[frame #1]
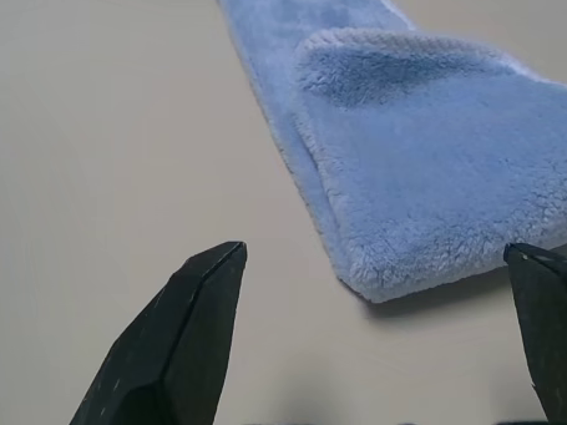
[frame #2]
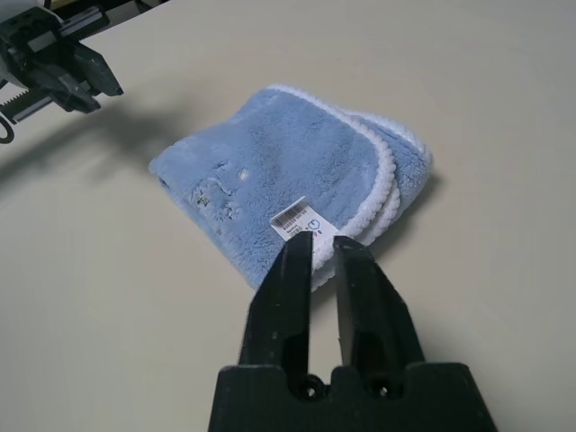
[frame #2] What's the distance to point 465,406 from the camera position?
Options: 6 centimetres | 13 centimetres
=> 6 centimetres
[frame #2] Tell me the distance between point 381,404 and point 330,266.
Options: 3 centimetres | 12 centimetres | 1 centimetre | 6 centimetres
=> 12 centimetres
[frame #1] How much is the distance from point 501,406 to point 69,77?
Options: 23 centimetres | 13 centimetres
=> 23 centimetres
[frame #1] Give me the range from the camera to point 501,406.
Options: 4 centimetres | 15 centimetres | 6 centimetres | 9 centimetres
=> 15 centimetres
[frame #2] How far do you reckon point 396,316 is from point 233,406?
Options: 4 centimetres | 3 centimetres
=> 4 centimetres
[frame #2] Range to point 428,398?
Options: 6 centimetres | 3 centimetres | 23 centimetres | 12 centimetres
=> 6 centimetres
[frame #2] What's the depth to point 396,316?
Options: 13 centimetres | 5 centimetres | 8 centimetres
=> 8 centimetres
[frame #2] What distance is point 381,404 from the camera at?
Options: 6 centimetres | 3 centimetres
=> 6 centimetres
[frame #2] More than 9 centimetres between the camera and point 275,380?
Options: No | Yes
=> No
